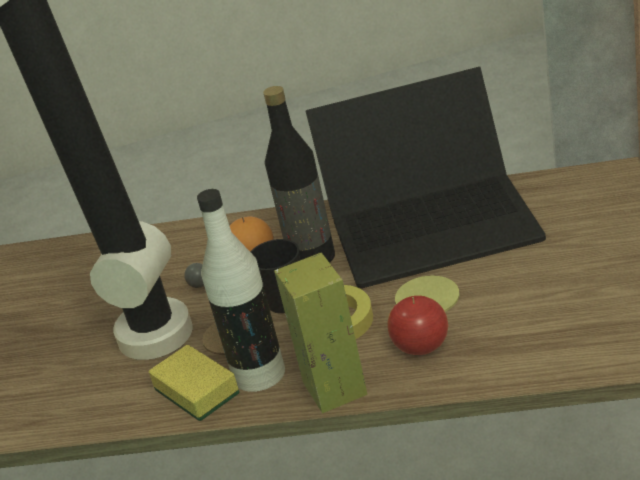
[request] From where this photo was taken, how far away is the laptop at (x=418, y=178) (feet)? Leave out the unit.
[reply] 6.2
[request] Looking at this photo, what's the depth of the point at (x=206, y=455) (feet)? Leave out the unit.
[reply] 8.4
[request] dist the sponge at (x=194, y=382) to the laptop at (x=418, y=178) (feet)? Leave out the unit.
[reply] 1.8
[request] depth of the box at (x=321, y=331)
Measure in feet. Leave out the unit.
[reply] 4.7
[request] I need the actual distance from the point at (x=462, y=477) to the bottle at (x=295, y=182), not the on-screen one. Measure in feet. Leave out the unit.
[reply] 3.1
